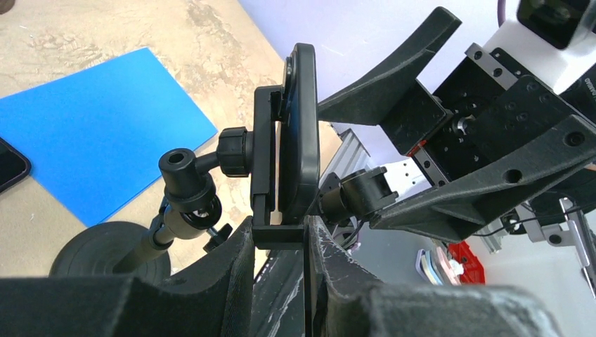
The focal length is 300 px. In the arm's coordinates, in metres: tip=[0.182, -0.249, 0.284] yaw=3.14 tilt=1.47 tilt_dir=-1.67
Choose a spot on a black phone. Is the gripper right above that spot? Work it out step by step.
Black phone: at (15, 165)
Where the gripper would land: (120, 303)
Offset right in the image: about -0.132 m
Offset up in the image: about 0.109 m
Image right, in the arm's axes = (cos(yaw), sin(yaw)) = (cos(3.14), sin(3.14)) = (-1.000, 0.002)
Image up, in the arm's axes = (-sin(yaw), cos(yaw)) = (-0.002, -1.000)
Move = offset right * image right + offset up * image up = -0.132 * (-1.000, 0.002) + 0.109 * (-0.002, -1.000) = (0.132, -0.109) m
Target = tip + move = (0.182, -0.249) + (0.132, -0.109) = (0.314, -0.358) m
Distance to move = sqrt(0.132^2 + (-0.109)^2) = 0.171 m
Lined up (within 0.02 m)? 0.171 >= 0.02, so no
